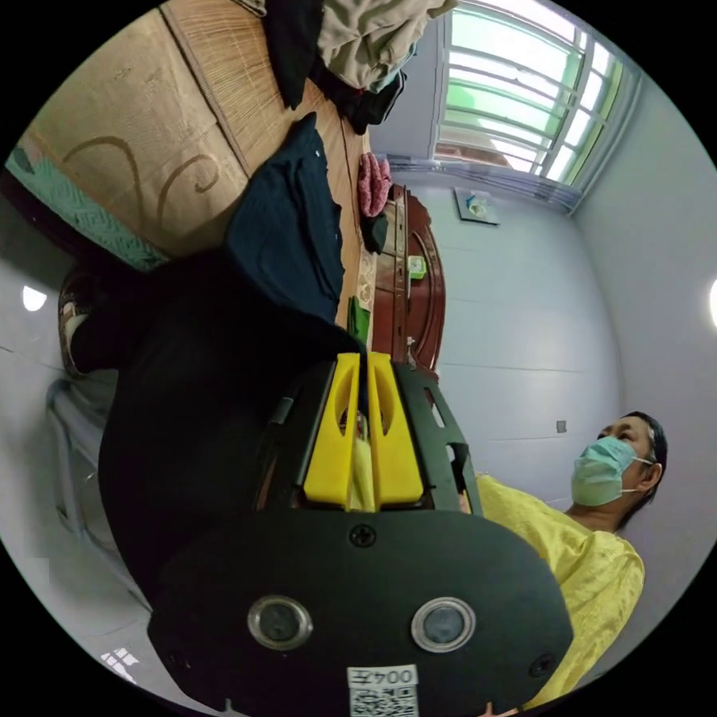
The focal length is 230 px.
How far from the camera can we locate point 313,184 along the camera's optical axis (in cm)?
36.4

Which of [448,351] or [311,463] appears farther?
[448,351]

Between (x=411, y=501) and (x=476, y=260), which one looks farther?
(x=476, y=260)

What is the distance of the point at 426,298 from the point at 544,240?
5.212 feet

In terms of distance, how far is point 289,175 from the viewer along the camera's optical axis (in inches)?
10.91

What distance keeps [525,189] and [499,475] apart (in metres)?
2.887

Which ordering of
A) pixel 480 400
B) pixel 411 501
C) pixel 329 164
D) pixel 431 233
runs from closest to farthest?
1. pixel 411 501
2. pixel 329 164
3. pixel 480 400
4. pixel 431 233

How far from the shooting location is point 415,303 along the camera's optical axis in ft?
5.161

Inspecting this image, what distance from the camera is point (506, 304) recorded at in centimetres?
156.8

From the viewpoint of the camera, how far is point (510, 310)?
1.554m

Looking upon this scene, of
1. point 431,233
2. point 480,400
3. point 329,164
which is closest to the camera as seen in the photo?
point 329,164

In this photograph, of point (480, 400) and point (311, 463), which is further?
point (480, 400)

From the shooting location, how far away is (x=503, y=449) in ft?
4.361

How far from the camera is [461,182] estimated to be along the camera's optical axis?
1874 millimetres

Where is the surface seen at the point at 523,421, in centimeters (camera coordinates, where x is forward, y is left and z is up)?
(135.1, -118.6, -45.2)

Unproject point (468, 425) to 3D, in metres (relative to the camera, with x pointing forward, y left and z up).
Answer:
(1.408, -0.754, -0.455)

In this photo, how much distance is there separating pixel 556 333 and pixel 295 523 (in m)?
2.184

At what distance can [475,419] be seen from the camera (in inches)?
55.54

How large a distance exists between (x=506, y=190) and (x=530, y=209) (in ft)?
1.121

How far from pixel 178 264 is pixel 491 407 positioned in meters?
1.729

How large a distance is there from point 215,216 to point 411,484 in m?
0.308

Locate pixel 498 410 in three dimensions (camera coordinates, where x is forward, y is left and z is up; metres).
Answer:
(1.402, -0.982, -0.361)

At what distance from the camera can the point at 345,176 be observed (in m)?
0.718
